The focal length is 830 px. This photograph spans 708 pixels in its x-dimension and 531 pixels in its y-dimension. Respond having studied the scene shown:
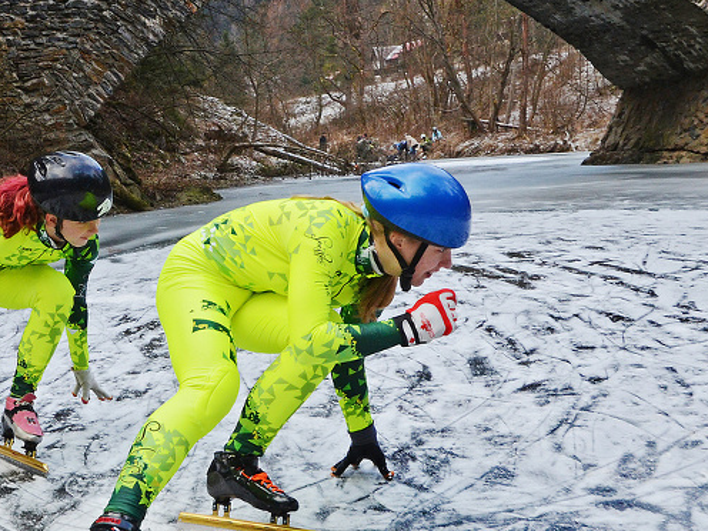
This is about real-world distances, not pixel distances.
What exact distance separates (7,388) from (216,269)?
173cm

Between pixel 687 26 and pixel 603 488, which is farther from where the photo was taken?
pixel 687 26

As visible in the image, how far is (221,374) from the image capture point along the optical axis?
2089 millimetres

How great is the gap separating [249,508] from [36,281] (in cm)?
113

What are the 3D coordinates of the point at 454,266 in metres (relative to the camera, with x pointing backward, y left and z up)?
(-5.77, -0.67, -0.01)

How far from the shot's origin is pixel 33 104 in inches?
452

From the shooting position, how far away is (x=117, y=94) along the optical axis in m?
15.2

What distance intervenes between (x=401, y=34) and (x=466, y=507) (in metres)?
39.9

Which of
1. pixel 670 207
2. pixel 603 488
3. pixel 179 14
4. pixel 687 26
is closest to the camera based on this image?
pixel 603 488

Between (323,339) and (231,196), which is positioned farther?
(231,196)

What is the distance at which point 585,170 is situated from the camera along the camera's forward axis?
49.1 ft

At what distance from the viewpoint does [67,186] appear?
2485 millimetres

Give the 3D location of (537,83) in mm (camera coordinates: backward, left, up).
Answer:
(-34019, -7112, 7100)

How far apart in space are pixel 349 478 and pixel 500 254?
3.50 meters

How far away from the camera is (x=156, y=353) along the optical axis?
13.4 feet

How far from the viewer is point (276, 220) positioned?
2.39 metres

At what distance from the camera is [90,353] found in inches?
161

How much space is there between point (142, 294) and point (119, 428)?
91.0 inches

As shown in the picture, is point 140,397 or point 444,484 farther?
point 140,397

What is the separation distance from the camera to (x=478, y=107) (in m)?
36.2

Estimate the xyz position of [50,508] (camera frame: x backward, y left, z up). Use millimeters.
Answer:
(-2486, 943, -758)

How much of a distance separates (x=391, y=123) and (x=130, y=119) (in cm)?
2490

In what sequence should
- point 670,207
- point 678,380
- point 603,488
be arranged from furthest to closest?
1. point 670,207
2. point 678,380
3. point 603,488
